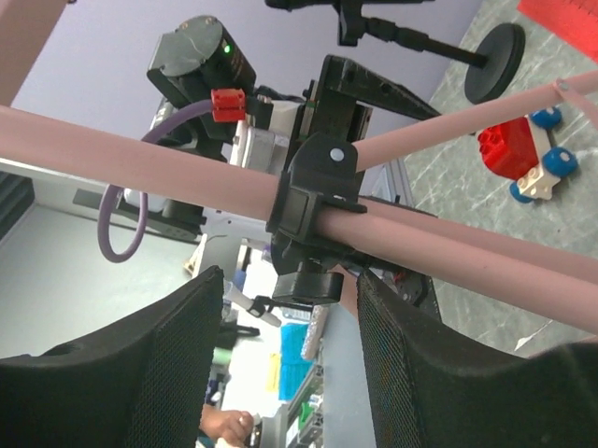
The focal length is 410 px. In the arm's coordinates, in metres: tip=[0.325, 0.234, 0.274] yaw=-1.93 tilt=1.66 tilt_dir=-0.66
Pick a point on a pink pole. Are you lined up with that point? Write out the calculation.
Pink pole: at (411, 139)
Where the gripper would land if lowered straight down: (303, 276)
Error right in the picture ≈ 0.044 m
Error up in the picture ≈ 0.055 m
Picture right, in the arm's axes = (cos(yaw), sin(yaw)) = (cos(-1.93), sin(-1.93)) = (-0.352, -0.936)
Picture up, in the arm's axes = (-sin(yaw), cos(yaw)) = (0.936, -0.352)
Move = error right × picture right + error up × picture up = 0.044 × (-0.352, -0.936) + 0.055 × (0.936, -0.352) = (0.036, -0.061) m
Goal = tip + move = (0.325, 0.234) + (0.036, -0.061) = (0.361, 0.173) m
Distance to move = √(0.036² + (-0.061)²) = 0.071 m
Lined up (within 0.02 m)? 0.071 ≥ 0.02, so no
